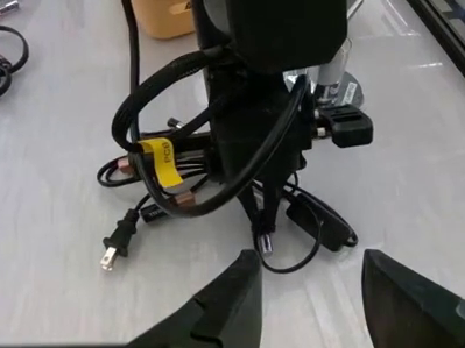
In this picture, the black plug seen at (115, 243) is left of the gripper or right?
Left, judging by the image.

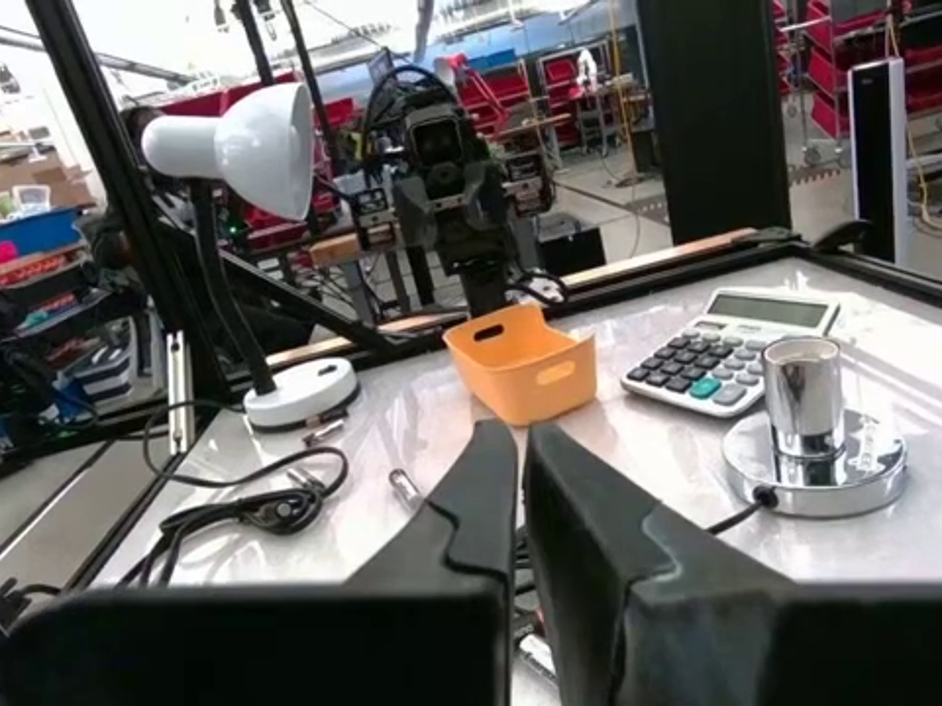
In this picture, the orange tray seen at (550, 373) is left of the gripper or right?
Right, judging by the image.

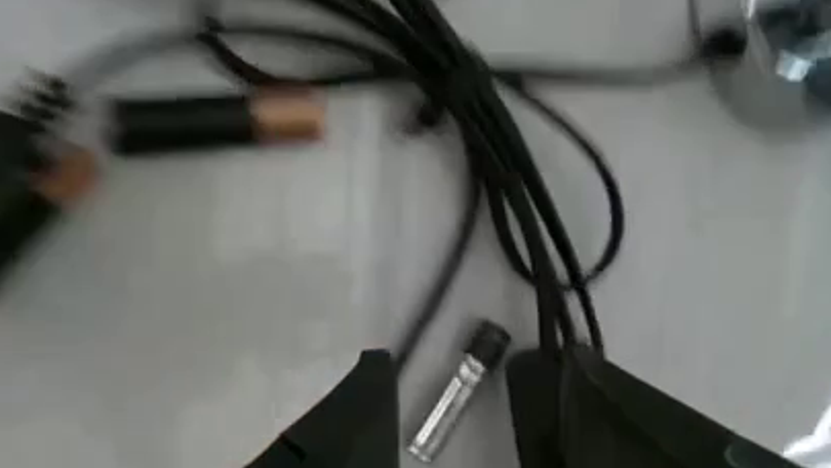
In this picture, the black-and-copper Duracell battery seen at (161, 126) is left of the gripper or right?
Left, judging by the image.

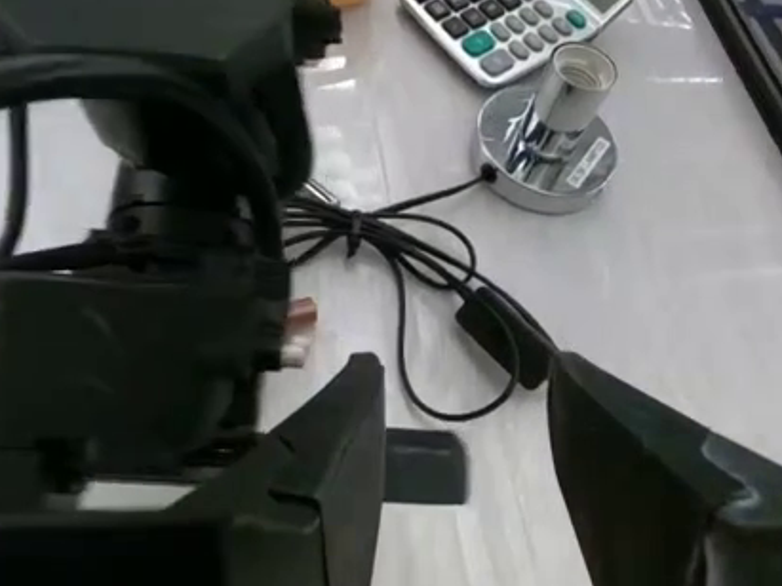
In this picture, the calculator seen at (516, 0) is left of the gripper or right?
Right, judging by the image.

